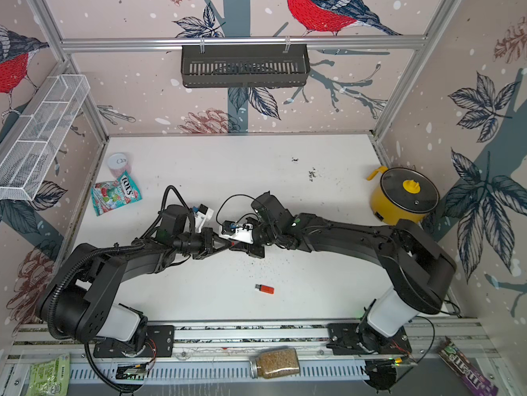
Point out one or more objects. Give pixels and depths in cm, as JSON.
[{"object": "red usb drive", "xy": [261, 288], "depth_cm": 83.0}, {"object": "green candy packet", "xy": [106, 196], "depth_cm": 99.4}, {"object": "pink can", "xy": [118, 163], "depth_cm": 107.1}, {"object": "glass jar of seeds", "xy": [273, 363], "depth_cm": 67.4}]
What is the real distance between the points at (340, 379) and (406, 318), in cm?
29.3
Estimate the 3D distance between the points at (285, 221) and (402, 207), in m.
0.424
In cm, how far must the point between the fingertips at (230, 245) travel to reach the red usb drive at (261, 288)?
15.1
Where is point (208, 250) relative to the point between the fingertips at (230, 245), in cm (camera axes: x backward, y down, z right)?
8.7, -1.3, -5.8
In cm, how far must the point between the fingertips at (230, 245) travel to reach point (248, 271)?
10.6
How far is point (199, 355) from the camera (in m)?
0.730
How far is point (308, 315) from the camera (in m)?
0.790
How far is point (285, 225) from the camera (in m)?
0.697
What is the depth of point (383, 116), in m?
1.197
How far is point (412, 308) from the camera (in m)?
0.485
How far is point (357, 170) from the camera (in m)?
1.116
